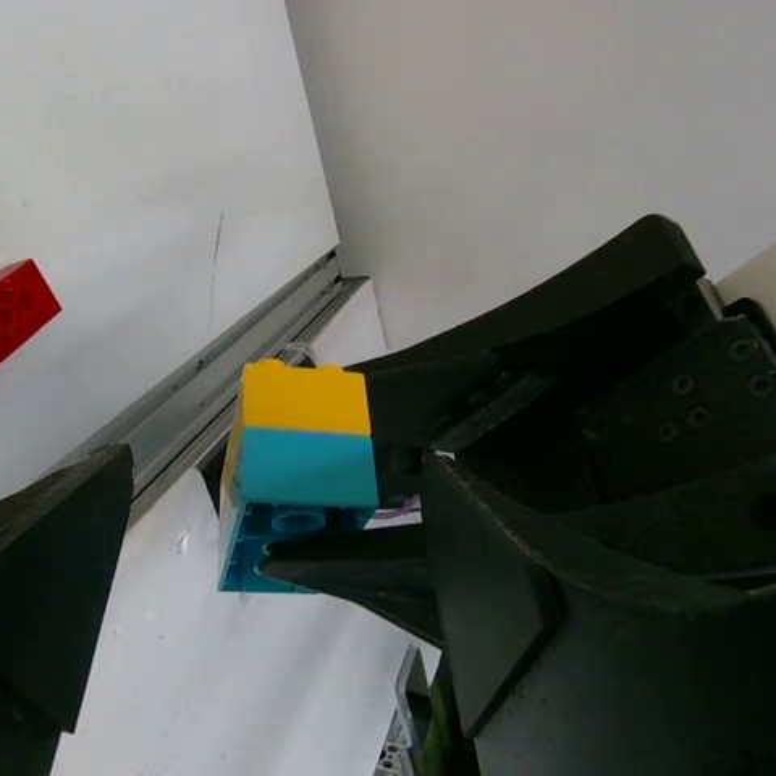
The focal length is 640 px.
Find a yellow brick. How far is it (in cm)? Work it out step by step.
Location: (285, 396)
Edge pixels: (241, 393), (365, 400)
Size in pixels = √((365 - 241)² + (400 - 393)²) = 124 px
Real size ≈ 3.2 cm
Distance from the camera = focal length · real size / size in pixels = 640 · 3.2 / 124 = 16.5 cm
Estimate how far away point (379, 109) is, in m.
0.67
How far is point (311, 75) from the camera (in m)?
0.68
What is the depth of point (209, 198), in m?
0.50
